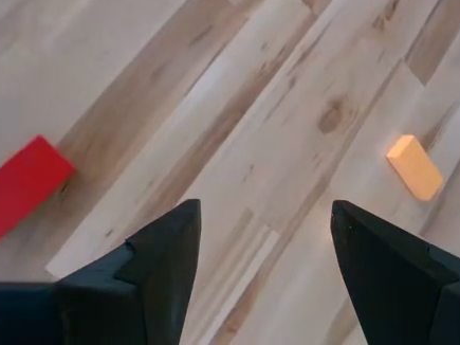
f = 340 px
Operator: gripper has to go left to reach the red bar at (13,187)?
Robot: yes
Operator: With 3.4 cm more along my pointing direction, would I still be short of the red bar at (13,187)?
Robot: yes
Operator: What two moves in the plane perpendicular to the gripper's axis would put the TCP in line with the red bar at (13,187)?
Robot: left 14.4 cm / down 2.9 cm
